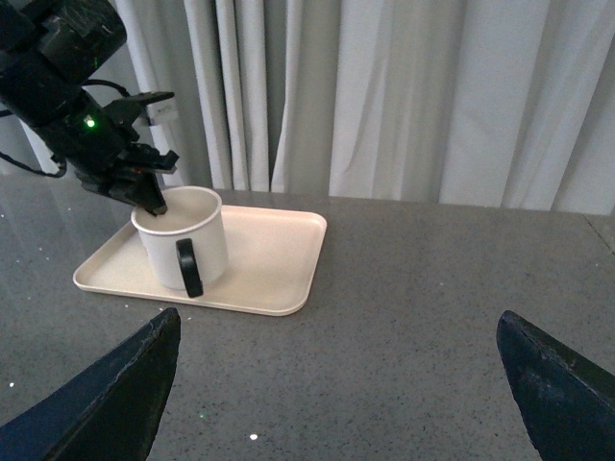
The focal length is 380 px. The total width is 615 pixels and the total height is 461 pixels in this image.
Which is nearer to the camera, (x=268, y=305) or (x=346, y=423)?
(x=346, y=423)

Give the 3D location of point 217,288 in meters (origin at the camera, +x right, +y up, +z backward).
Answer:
(-0.112, -0.066, -0.474)

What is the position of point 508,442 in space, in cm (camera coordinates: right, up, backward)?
(16.4, -17.0, -31.0)

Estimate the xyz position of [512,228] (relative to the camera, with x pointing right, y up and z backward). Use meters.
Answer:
(0.319, 0.011, -0.593)

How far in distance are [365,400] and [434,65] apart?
458 mm

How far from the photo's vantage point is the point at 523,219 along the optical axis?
61.5cm

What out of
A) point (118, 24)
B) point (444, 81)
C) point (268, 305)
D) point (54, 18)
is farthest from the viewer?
point (444, 81)

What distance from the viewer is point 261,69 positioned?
0.58m

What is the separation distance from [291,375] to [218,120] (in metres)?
0.45

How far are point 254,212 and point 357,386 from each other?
1.149 feet

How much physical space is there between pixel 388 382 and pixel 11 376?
36.7cm

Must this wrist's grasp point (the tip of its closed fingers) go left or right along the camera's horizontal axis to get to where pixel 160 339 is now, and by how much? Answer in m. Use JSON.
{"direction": "left", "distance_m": 0.041}

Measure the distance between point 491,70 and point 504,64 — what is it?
0.056 ft

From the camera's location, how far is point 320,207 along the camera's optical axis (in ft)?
2.14

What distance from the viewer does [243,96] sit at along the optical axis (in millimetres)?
615

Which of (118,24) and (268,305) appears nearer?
(118,24)

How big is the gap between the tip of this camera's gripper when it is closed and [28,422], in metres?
0.07

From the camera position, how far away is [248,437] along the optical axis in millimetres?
317

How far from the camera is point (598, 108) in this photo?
53.0 cm

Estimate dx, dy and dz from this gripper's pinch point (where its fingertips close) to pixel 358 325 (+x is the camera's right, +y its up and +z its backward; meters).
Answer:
(0.048, -0.077, -0.321)

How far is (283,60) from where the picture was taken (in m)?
0.58

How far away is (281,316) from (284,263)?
0.10 meters

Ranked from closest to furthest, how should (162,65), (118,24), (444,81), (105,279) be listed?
(118,24) → (105,279) → (444,81) → (162,65)

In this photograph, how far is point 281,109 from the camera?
0.63m

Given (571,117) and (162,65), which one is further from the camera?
(162,65)

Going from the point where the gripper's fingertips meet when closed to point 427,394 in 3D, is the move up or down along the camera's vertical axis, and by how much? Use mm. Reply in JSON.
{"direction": "down", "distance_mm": 124}

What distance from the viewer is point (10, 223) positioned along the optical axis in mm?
618
